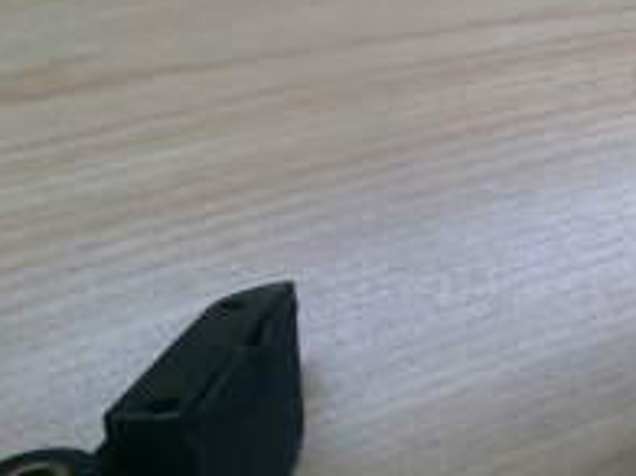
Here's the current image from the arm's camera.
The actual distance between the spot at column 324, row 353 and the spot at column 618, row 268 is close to 52 millimetres.
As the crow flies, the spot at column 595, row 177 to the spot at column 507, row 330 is 35 millimetres.
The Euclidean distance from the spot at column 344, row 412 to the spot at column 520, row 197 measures 49 millimetres.
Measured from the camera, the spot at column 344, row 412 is 106 millimetres away.
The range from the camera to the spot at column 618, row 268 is 115 millimetres.
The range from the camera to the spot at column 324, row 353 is 111 millimetres.
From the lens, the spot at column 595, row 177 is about 123 millimetres away.
